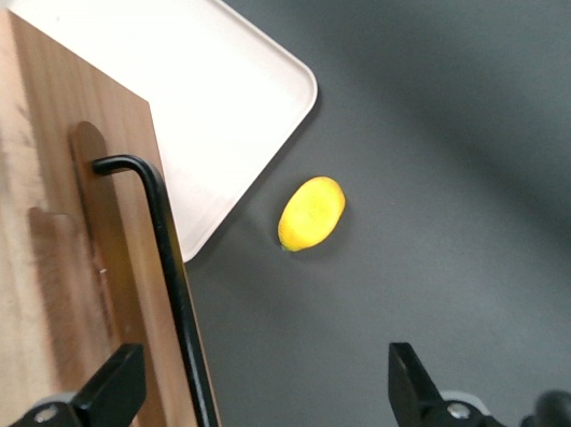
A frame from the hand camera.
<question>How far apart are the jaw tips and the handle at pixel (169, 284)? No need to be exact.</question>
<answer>7 centimetres</answer>
